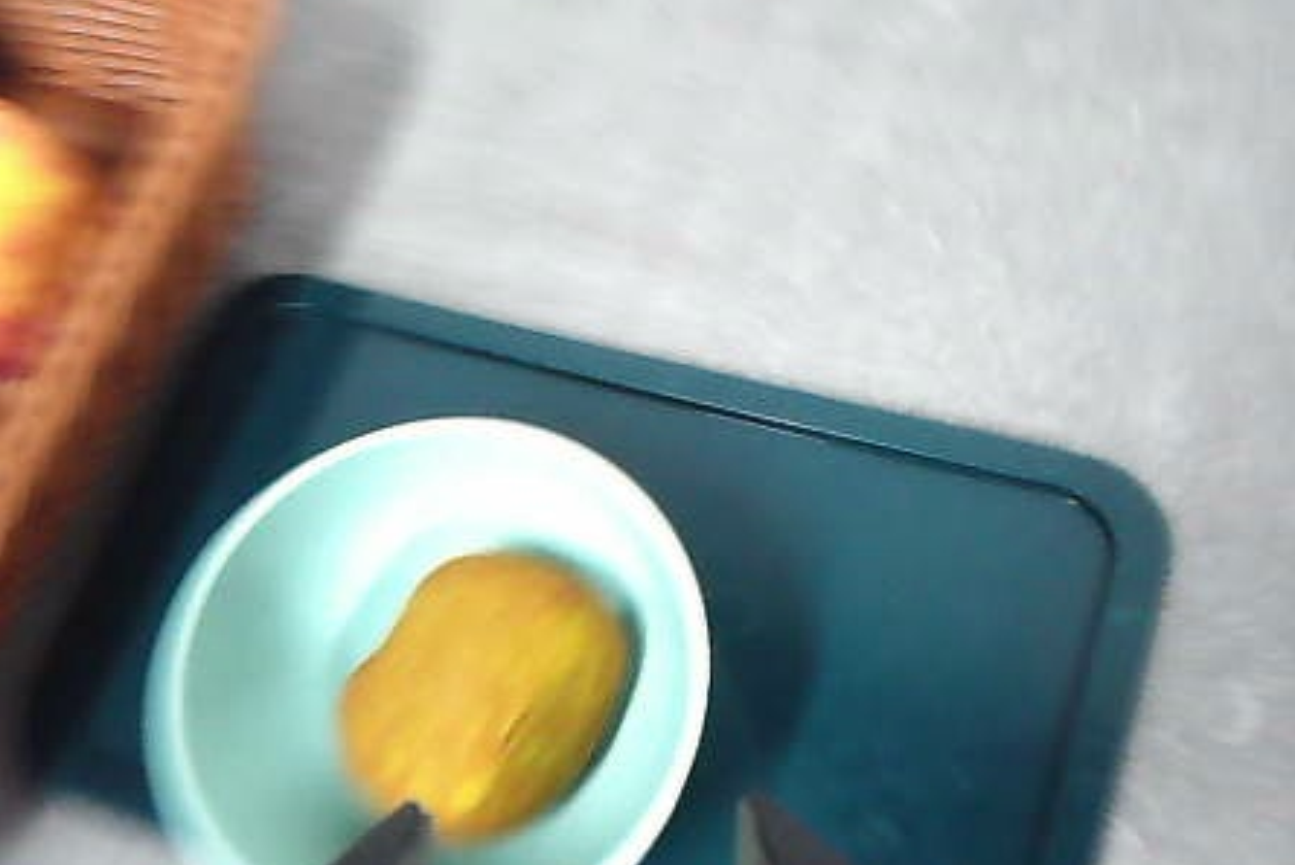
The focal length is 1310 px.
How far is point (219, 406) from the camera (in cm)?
37.5
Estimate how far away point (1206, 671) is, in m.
0.307
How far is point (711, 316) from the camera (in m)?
0.362
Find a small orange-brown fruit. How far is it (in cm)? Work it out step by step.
Location: (487, 691)
Opposite edges: (394, 626), (583, 772)
Span in the image = sqrt((583 - 394)**2 + (772 - 626)**2) = 239 px
Real span ~ 5.4 cm
Distance from the camera = focal length * real span / span in the image = 1310 * 5.4 / 239 = 29.6 cm
